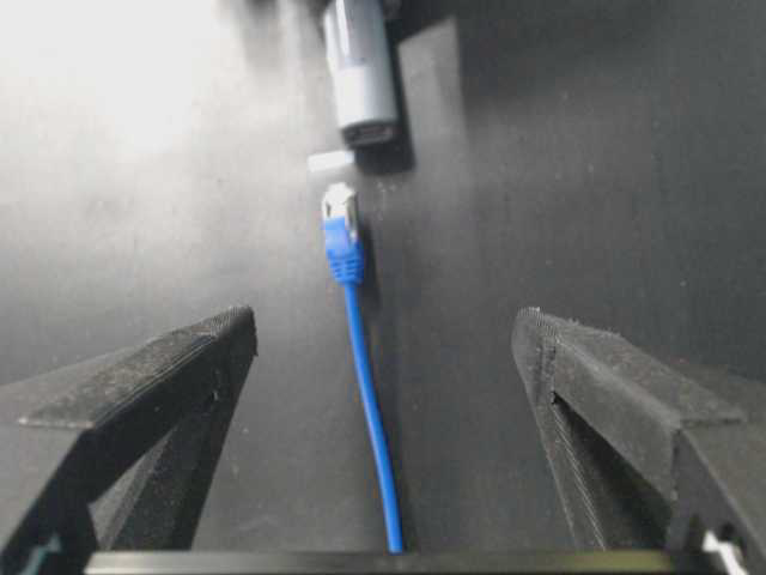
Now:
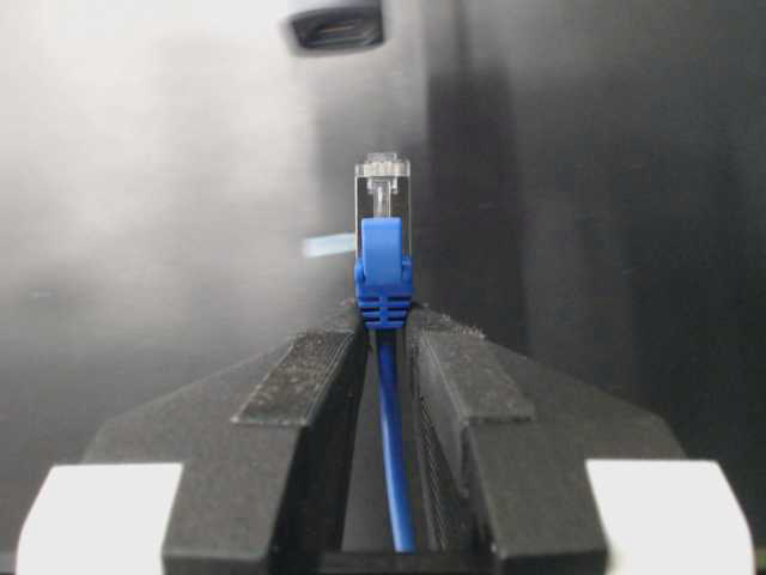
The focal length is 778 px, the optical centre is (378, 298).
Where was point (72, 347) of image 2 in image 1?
[128, 233]
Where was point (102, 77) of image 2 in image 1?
[145, 22]
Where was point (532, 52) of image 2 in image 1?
out of view
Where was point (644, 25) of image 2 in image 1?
out of view
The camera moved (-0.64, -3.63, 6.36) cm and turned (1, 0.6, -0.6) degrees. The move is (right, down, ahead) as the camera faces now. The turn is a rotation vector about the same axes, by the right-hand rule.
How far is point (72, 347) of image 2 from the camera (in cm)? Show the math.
Match in image 1: (128, 233)
Lens distortion: small
Without the rotation = (128, 233) rotated by (-1, -0.6, 0.6) degrees = (120, 244)
Parallax in y = 244 - 347 = -103 px
Pixels from centre = 244 - 298 = -54 px
Depth = (focal length * move down - pixels from centre * move ahead) / parallax = (778 * (-3.63) - (-54) * 6.36) / (-103) = (-2824.14 - (-343.44)) / (-103) = -2480.7 / (-103) = 24.1 cm
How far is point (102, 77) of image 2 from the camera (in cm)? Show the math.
Match in image 1: (145, 22)
Lens distortion: small
Without the rotation = (145, 22) rotated by (-1, -0.6, 0.6) degrees = (140, 34)
Parallax in y = 34 - 77 = -43 px
Pixels from centre = 34 - 298 = -264 px
Depth = (focal length * move down - pixels from centre * move ahead) / parallax = (778 * (-3.63) - (-264) * 6.36) / (-43) = (-2824.14 - (-1679.04)) / (-43) = -1145.1 / (-43) = 26.6 cm
